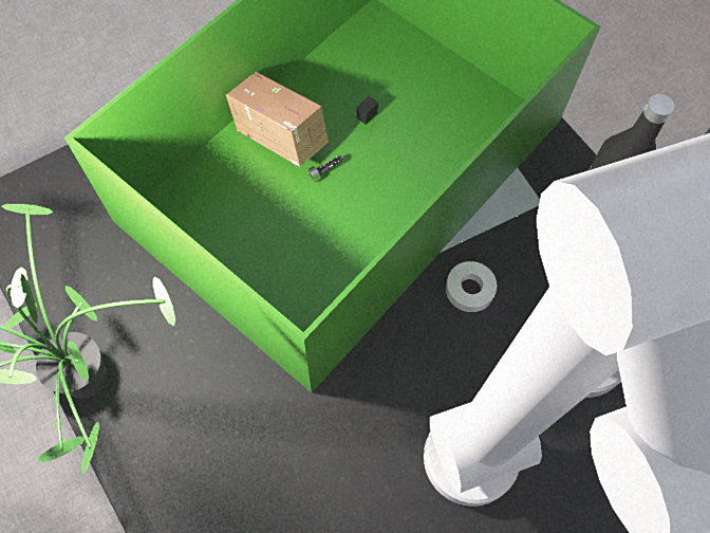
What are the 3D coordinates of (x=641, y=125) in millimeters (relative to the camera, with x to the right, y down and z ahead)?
(346, -170, 917)

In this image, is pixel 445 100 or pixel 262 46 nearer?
pixel 262 46

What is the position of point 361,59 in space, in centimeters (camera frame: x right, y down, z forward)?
(1.2, -34.6, 128.5)

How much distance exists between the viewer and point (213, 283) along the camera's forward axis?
0.971 meters

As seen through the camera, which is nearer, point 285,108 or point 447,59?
point 285,108

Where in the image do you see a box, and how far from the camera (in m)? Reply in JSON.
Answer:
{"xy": [278, 118], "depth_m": 1.113}

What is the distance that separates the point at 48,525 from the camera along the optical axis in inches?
72.80

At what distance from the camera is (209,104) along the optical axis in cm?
114.9

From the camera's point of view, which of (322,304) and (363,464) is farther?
(322,304)

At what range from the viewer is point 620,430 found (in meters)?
0.499

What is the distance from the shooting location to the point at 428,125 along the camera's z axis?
123.2 cm

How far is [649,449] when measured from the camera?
479 millimetres

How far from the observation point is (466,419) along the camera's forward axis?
2.712 ft

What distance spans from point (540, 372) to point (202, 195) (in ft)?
2.441

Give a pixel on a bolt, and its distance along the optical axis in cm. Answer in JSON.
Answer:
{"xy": [323, 168], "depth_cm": 117.8}

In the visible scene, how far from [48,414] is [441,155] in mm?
1303

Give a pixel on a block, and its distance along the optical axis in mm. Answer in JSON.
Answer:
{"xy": [367, 110], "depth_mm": 1208}

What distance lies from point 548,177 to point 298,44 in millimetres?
454

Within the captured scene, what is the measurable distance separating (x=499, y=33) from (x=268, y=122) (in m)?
0.386

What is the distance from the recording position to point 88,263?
44.35 inches
